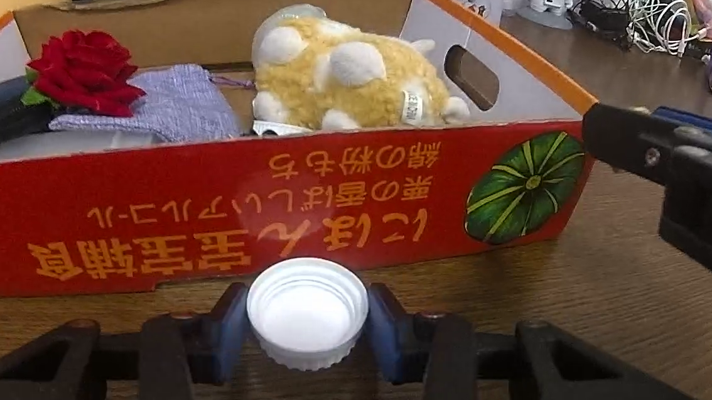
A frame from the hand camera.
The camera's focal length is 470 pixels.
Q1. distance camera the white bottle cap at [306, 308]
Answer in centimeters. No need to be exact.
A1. Around 13 centimeters.

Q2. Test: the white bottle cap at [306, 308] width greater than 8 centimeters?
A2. No

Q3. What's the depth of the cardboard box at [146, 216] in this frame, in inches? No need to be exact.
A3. That's 6 inches.

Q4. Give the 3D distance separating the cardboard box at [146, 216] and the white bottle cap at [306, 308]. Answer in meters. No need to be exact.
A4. Looks like 0.06 meters.

